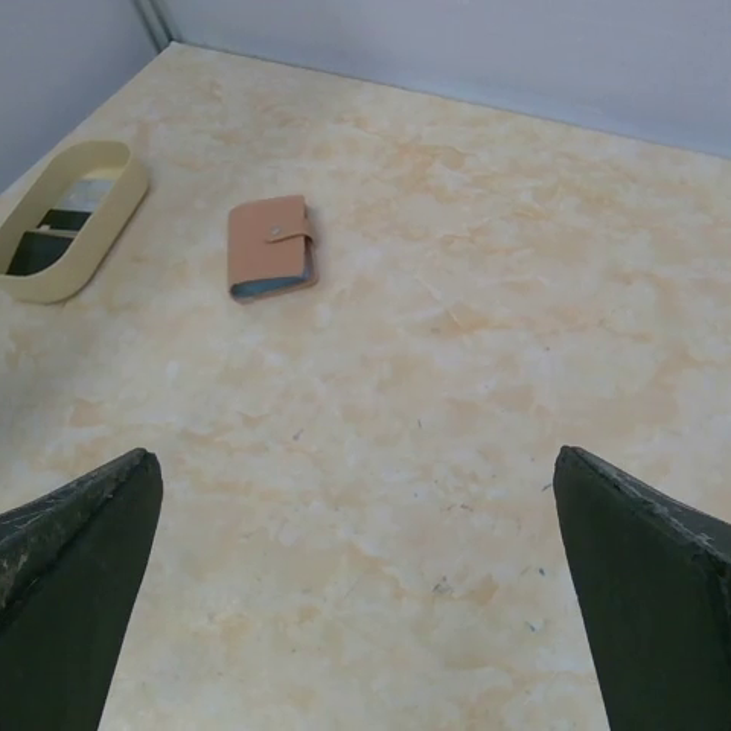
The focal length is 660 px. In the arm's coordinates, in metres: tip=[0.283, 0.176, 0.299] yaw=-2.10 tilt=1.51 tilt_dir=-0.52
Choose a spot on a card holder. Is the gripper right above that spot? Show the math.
Card holder: pixel (270, 247)
Going straight down, the gripper lands at: (456, 699)
Offset right in the picture ~ -0.130 m
Offset up in the picture ~ 0.353 m
Picture right, in the arm's axes = (cos(yaw), sin(yaw)) = (cos(-2.10), sin(-2.10)) = (-0.505, -0.863)
Picture up, in the arm's axes = (-sin(yaw), cos(yaw)) = (0.863, -0.505)
Move = offset right * picture right + offset up * picture up = -0.130 * (-0.505, -0.863) + 0.353 * (0.863, -0.505) = (0.370, -0.066) m
New position = tip + move = (0.283, 0.176) + (0.370, -0.066) = (0.653, 0.110) m
Length of the move = sqrt(0.370**2 + (-0.066)**2) = 0.376 m
Lined up (within 0.02 m)? 0.376 >= 0.02, so no
